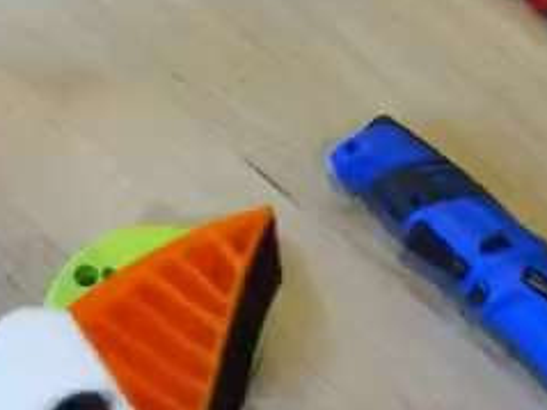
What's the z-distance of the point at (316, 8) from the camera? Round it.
Somewhere near 49 cm.
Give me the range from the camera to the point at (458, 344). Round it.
Looks like 41 cm.
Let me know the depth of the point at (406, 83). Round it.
About 47 cm from the camera.
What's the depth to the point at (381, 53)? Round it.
About 48 cm from the camera.
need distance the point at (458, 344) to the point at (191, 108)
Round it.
They're about 18 cm apart.
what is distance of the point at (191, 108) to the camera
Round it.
44 cm.
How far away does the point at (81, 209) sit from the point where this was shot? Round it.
It's roughly 41 cm from the lens.
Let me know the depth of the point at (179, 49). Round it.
That's 46 cm.
